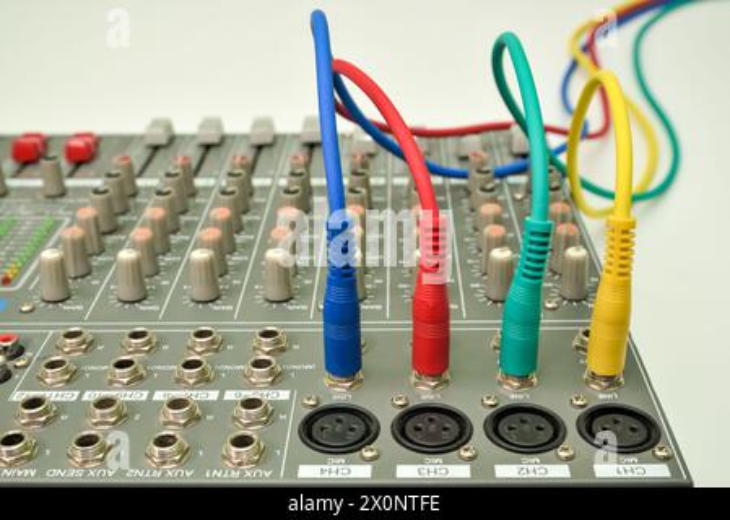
### Measure the gray control knob at (x=574, y=273) for me, longest side. Give it in cm.
1.9 cm

### Looking at the quarter inch jack plug at (x=431, y=307), how wide is it (cm)?
1.1 cm

### The length of the plug strain relief sleeve at (x=613, y=303) is what (cm)?
5.0 cm

### How wide does the hand have to open to take the jack input socket at (x=166, y=450) (cm)?
1.4 cm

### the plug strain relief sleeve at (x=613, y=303) broader than 3 cm
no

### Let me check the distance from the plug strain relief sleeve at (x=613, y=303) to the jack input socket at (x=166, y=450). Give it in cm.
14.7 cm

